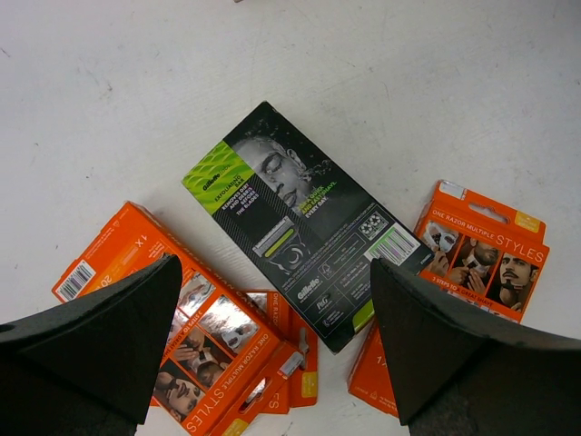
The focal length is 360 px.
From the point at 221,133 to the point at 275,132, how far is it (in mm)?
87

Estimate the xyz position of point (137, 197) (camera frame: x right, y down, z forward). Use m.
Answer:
(-0.148, -0.024, 0.350)

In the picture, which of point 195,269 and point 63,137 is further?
point 63,137

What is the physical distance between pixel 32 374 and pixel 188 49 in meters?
0.37

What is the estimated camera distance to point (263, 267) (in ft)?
0.86

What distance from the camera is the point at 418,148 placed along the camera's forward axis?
12.92 inches

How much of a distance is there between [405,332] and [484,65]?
32.4 centimetres

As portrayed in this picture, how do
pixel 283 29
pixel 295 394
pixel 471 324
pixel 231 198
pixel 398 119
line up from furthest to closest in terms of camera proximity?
pixel 283 29, pixel 398 119, pixel 295 394, pixel 231 198, pixel 471 324

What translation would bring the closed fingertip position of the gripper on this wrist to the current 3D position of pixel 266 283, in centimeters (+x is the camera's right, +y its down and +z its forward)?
(-1.5, 3.9, 17.8)

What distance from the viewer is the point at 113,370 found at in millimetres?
91

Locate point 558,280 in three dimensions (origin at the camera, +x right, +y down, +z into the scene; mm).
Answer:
(231, 50, 302)

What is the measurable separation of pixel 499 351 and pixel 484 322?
0.076 feet

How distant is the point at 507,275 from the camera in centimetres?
28.3

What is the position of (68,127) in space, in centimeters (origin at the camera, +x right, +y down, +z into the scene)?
(-22.9, -9.8, 36.7)

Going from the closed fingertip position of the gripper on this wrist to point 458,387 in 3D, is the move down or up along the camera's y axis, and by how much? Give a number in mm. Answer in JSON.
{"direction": "down", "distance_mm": 18}

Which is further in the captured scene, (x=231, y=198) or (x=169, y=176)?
(x=169, y=176)

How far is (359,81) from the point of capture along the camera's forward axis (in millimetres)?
342

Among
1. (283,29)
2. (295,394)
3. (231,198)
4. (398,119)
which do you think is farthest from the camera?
(283,29)

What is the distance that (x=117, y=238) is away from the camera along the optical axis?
11.66 inches

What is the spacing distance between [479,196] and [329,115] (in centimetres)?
15.4

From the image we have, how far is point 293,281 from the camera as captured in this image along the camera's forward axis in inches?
10.00

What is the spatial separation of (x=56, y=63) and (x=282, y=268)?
1.115ft

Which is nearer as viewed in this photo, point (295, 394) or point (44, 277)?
point (295, 394)

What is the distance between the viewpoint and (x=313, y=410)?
309 mm

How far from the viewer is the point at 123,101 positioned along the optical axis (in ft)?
1.20

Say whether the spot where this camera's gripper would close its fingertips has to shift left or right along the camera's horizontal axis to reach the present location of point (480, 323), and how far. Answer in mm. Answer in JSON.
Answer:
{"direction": "right", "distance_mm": 48}

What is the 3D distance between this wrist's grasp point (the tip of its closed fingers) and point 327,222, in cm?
11.5
